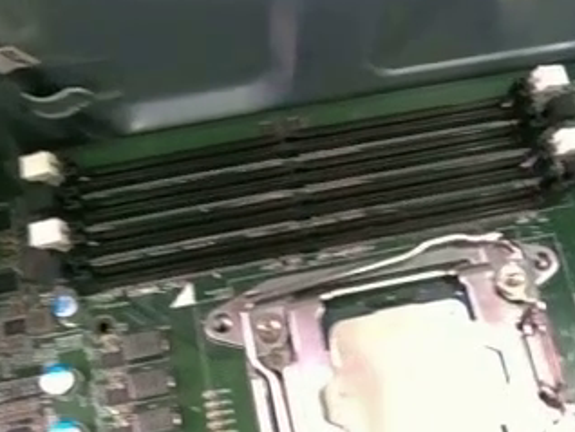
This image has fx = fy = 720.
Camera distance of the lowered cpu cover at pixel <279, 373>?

19.0 cm.

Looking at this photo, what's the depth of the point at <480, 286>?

19.8 cm.

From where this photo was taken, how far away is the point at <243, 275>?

20.4 cm.

